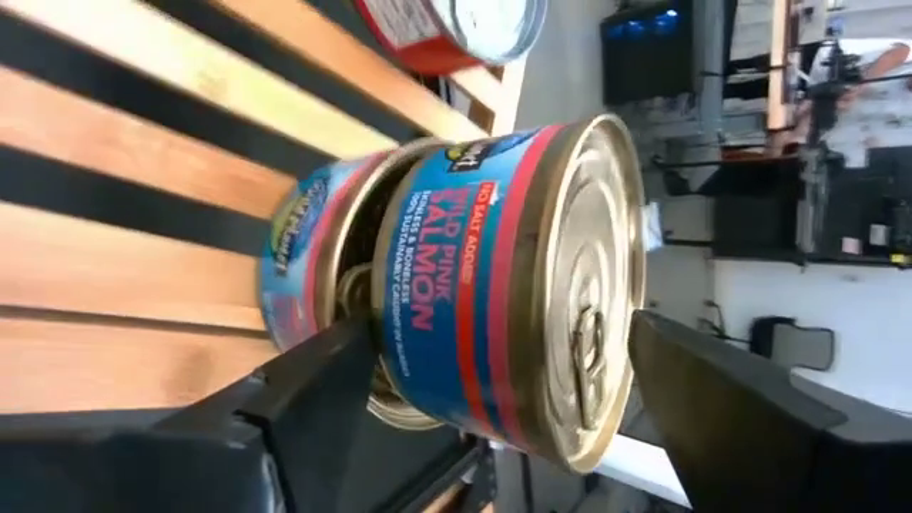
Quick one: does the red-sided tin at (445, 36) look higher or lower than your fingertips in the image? higher
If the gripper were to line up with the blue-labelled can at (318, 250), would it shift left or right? left
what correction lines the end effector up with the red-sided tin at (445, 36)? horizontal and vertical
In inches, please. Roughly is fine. 1 to the left; 3 up
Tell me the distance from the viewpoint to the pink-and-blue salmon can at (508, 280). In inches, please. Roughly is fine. 4
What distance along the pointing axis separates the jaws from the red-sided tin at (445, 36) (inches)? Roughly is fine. 3
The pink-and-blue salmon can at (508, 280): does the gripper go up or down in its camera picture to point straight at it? up
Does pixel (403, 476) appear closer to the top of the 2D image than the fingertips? no
